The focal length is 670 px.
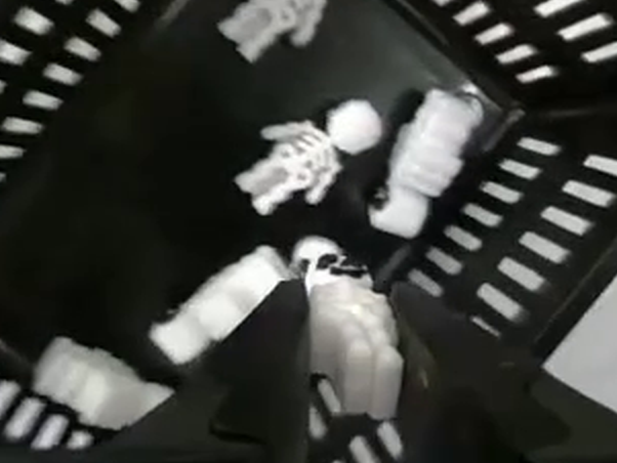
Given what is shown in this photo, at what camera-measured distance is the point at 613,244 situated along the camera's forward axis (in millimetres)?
120

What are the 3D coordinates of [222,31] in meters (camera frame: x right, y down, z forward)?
(-0.019, -0.045, 0.145)

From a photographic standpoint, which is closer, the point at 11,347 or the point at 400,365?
the point at 400,365

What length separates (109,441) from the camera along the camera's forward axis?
0.515ft

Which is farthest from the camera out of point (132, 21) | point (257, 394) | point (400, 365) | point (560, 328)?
point (132, 21)

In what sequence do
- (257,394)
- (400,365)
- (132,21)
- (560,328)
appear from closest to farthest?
(257,394) < (400,365) < (560,328) < (132,21)

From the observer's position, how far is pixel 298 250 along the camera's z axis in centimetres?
15.5

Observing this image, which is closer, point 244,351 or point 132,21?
point 244,351

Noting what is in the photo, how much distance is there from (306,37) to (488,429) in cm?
10.6

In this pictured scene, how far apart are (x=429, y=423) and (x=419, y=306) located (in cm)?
2.0

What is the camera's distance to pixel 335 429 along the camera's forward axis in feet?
0.48

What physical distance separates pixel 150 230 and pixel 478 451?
4.19 inches

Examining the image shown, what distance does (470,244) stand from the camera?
150mm

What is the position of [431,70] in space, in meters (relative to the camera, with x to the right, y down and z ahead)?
(0.029, -0.039, 0.158)

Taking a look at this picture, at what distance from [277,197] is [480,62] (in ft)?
0.19

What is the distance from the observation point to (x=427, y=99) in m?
0.15

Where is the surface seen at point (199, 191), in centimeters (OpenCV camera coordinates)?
(-2.6, -1.0, 15.6)

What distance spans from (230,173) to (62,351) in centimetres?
5.5

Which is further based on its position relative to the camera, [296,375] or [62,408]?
[62,408]

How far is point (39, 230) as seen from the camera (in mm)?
153

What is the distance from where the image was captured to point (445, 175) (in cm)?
15.2

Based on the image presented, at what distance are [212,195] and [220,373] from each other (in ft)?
0.28

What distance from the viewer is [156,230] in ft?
0.51
